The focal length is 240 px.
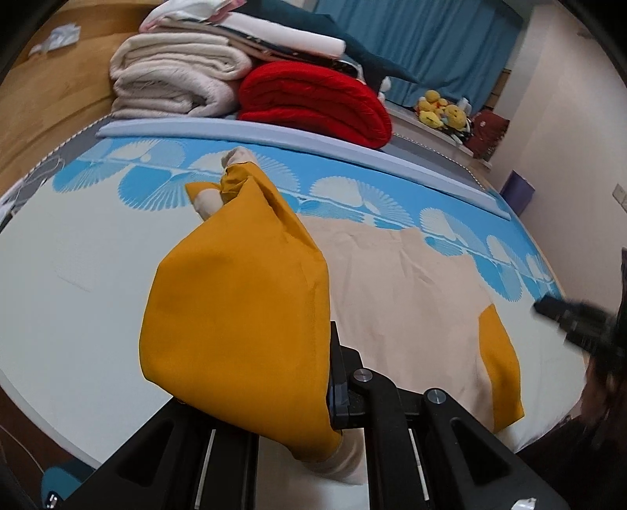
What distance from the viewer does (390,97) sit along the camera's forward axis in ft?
5.05

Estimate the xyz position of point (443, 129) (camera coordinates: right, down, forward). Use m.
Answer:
(0.873, -0.905, 1.243)

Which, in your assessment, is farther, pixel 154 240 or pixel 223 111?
pixel 223 111

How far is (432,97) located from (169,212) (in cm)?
165.0

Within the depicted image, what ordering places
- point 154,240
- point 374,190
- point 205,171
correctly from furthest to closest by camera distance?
point 374,190 > point 205,171 > point 154,240

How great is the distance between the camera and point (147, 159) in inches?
17.16

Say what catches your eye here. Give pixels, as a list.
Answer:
- bed [78,251]

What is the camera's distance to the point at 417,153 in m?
1.05

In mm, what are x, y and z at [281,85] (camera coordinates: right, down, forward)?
(-98, -566, 601)

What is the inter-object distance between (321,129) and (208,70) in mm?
447

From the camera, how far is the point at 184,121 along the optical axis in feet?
1.78

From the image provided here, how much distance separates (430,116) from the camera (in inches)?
44.11

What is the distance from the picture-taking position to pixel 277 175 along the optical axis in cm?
50.6

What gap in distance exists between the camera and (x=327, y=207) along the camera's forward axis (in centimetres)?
47.3

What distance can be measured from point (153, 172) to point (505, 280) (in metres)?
0.94

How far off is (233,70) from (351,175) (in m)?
0.54

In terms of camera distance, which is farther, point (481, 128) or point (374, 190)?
point (481, 128)

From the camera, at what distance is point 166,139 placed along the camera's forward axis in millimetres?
517
